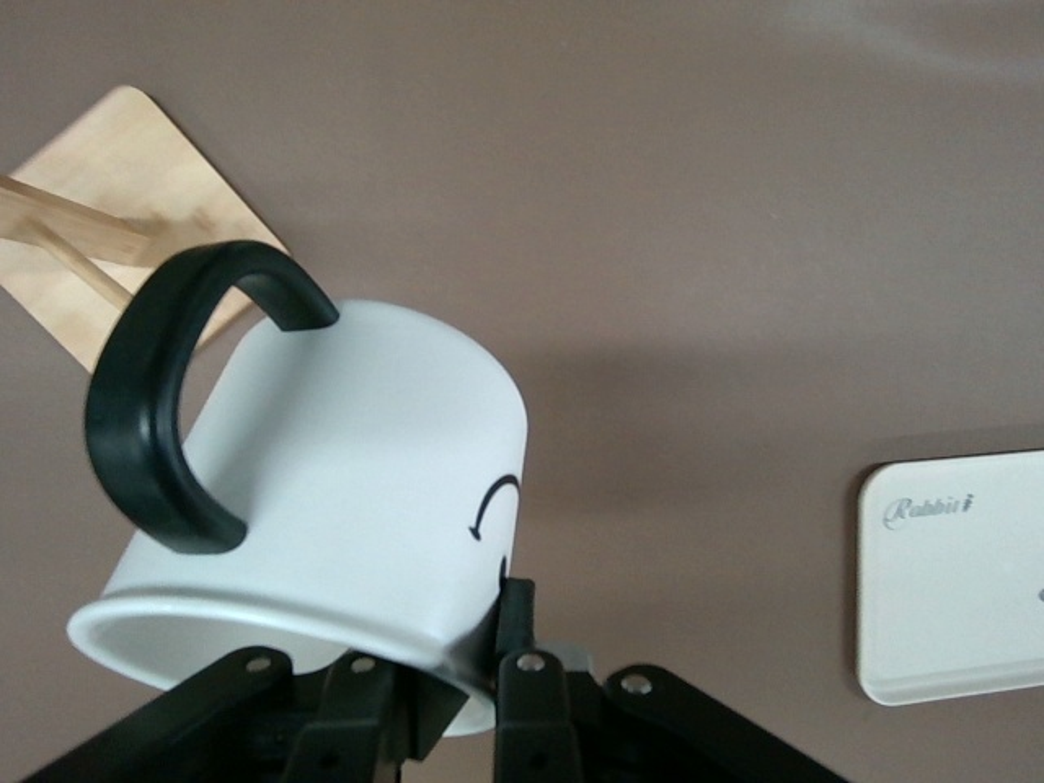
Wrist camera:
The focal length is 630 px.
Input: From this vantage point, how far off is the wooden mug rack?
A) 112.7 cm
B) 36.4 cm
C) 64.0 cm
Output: B) 36.4 cm
